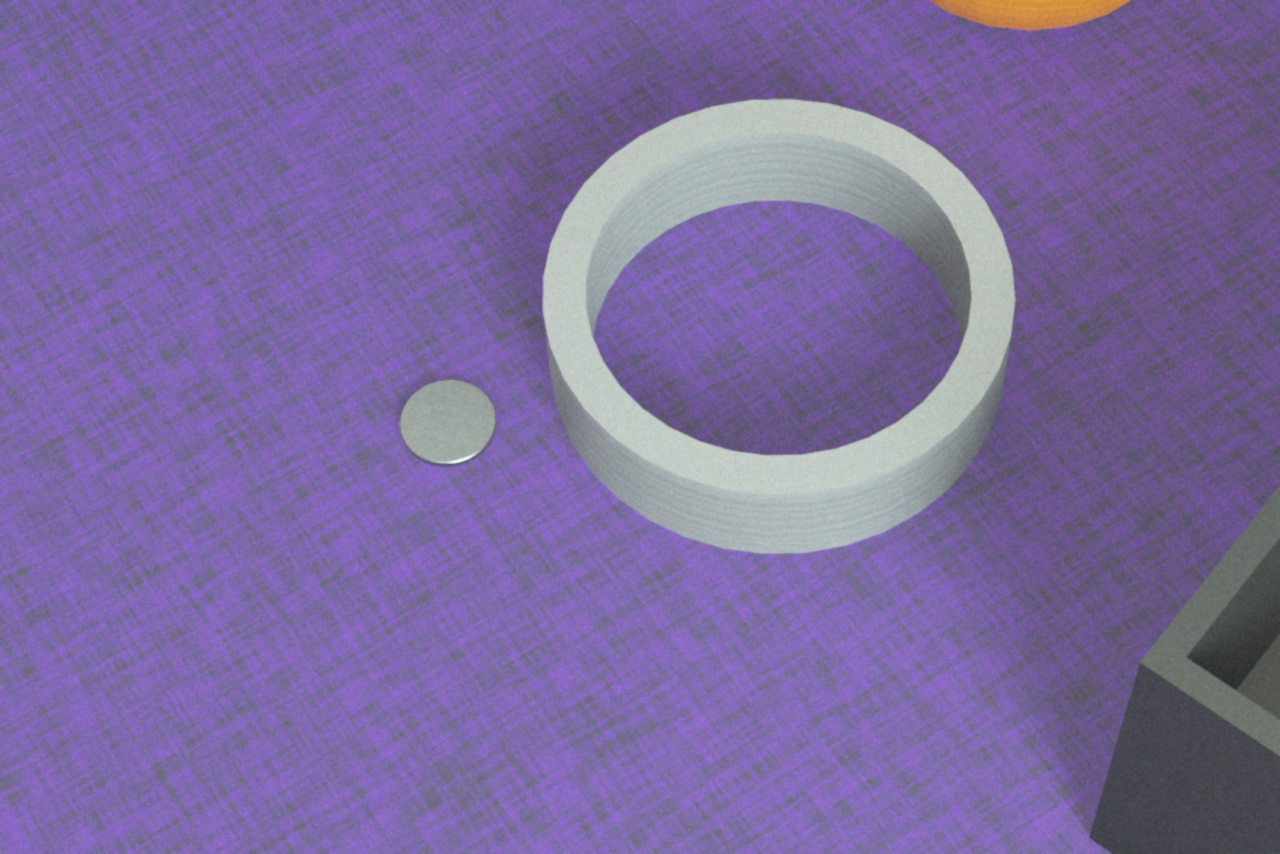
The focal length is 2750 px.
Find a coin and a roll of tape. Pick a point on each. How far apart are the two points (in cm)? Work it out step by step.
Coin: at (448, 423), depth ≈ 55.4 cm
Roll of tape: at (774, 169), depth ≈ 57.2 cm
Difference across the image ≈ 8.5 cm
Depth difference = 57.2 - 55.4 = 1.8 cm
Total distance = √(difference across the image² + depth difference²) = √(8.5² + 1.8²) = 8.7 cm
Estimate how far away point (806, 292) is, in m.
0.570
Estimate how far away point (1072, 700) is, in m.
0.521
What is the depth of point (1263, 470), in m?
0.545
